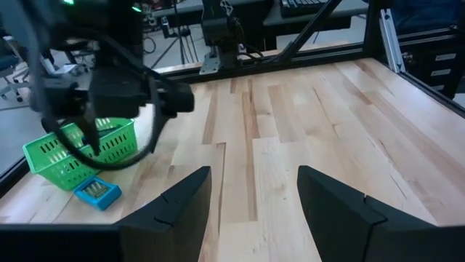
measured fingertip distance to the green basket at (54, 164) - 33.9 cm
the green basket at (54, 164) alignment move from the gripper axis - 26.2 cm to the left / 9.6 cm down
